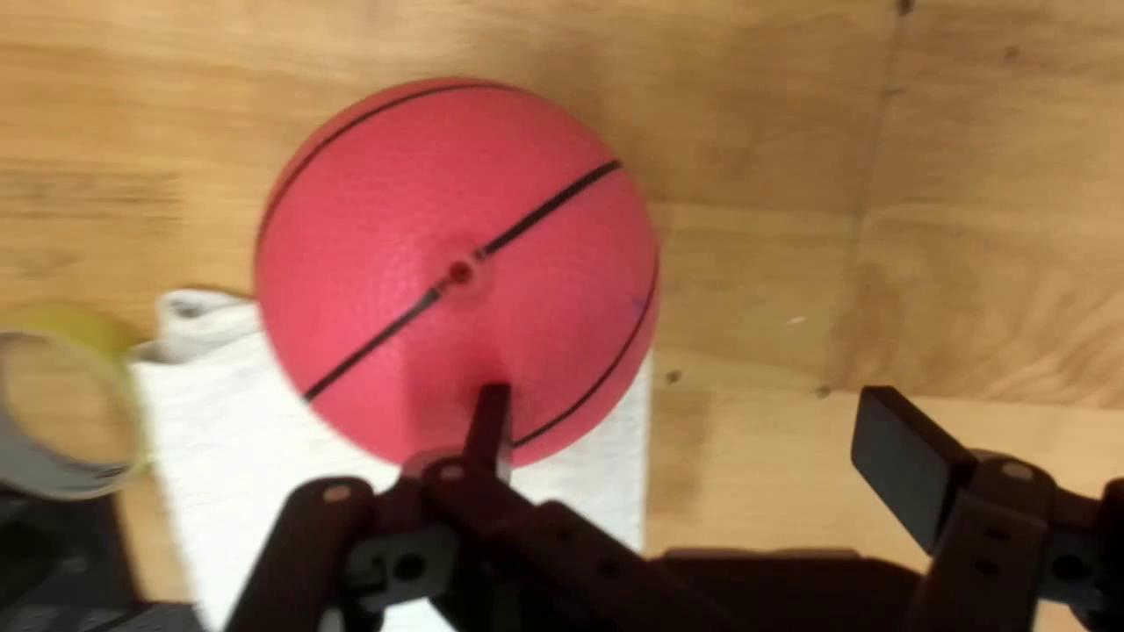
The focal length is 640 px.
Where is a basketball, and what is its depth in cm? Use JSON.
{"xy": [458, 257], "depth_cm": 14.5}
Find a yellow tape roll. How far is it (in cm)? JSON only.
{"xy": [48, 475], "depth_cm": 28.6}
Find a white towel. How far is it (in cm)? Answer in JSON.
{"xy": [243, 444], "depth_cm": 27.9}
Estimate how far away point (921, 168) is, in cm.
23.9
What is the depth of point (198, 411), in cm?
27.0
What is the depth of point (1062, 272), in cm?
25.3
